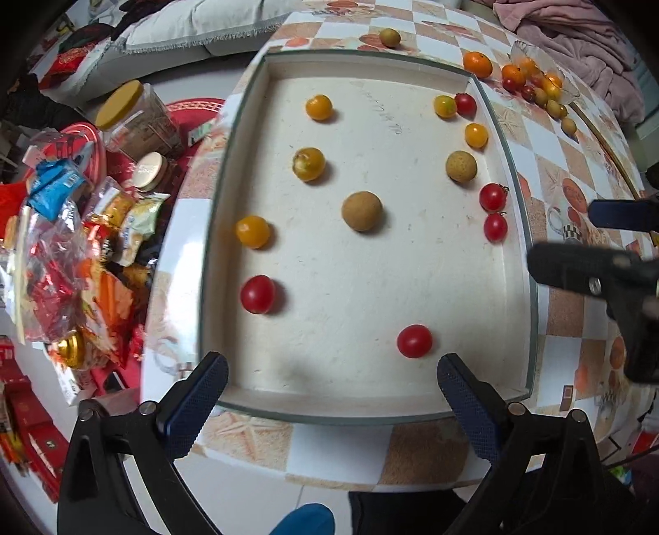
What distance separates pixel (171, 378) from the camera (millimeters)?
About 156 mm from the camera.
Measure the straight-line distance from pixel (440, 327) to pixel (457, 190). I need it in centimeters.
It's about 10.6 cm.
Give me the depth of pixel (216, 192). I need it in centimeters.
Close to 14.3 cm.
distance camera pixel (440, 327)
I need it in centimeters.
The depth is 15.8 cm.
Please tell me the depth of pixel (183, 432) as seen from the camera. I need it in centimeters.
The depth is 6.1 cm.
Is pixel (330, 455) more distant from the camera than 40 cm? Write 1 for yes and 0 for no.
0
